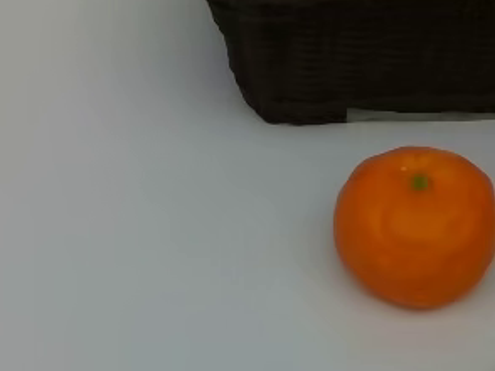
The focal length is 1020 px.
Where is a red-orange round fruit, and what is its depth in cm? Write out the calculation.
Position in the image: (418, 209)
Opposite edges: (416, 147), (416, 307)
Size in pixels = 307 - 147 = 160 px
Real size ≈ 6.9 cm
Distance = focal length × real size / size in pixels = 1020 × 6.9 / 160 = 44.0 cm
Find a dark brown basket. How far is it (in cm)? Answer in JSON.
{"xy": [347, 10], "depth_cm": 44.0}
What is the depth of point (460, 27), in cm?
45.1
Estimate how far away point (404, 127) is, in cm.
50.5
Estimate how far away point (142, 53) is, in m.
0.532
